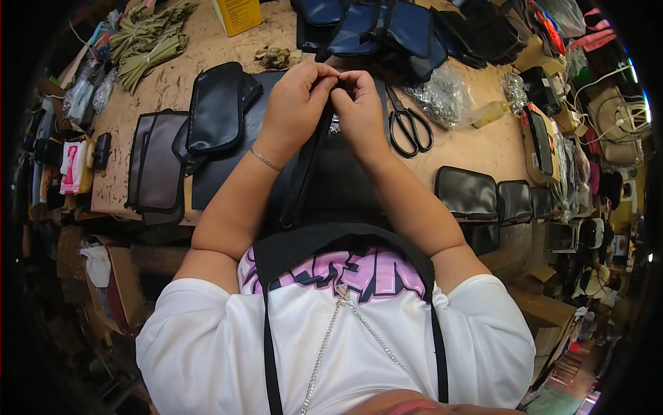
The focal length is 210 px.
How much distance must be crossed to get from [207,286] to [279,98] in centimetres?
22.7

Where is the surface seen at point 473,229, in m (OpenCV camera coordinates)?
(0.539, 0.099, 0.714)

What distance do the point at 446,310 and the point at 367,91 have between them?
286 mm

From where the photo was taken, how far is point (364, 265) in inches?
9.34

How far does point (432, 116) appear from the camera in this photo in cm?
43.9

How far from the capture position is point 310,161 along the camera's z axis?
0.901 feet

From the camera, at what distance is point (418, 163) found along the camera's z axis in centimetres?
44.4

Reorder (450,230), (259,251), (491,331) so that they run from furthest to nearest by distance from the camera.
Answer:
1. (450,230)
2. (259,251)
3. (491,331)

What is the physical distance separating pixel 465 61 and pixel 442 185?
436 millimetres

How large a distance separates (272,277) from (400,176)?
0.675 ft

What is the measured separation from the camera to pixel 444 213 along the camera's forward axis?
0.303m

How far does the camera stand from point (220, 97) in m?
0.354

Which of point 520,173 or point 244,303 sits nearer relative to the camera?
point 244,303

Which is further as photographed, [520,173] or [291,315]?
[520,173]

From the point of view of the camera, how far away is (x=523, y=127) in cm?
51.1

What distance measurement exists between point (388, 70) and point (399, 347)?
0.543 meters

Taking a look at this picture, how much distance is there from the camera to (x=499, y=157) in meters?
0.491

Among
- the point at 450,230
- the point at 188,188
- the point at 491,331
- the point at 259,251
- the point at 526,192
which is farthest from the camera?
the point at 526,192

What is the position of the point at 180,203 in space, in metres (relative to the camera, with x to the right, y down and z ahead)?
(-0.336, -0.002, 0.364)

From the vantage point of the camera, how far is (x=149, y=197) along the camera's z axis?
0.307m

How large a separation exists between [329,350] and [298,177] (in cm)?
20.7

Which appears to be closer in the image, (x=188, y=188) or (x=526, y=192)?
(x=188, y=188)

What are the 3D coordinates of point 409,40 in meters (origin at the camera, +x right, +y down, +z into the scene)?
(0.151, -0.343, 0.325)
